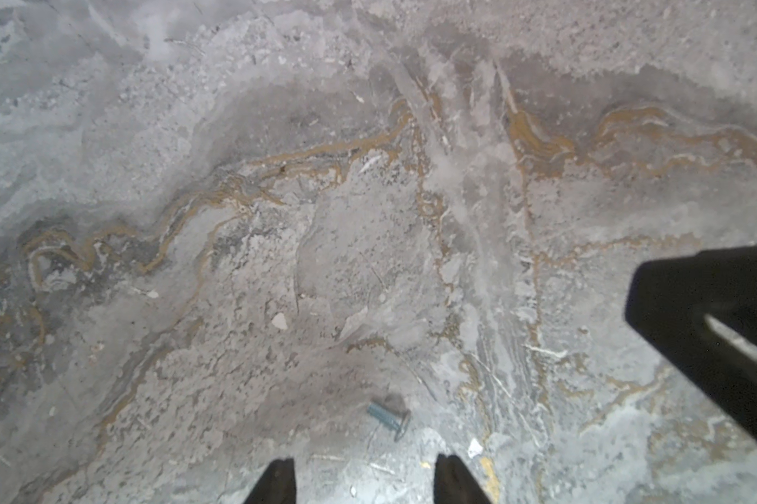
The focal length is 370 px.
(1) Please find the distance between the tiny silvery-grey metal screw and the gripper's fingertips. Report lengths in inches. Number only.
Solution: 1.4
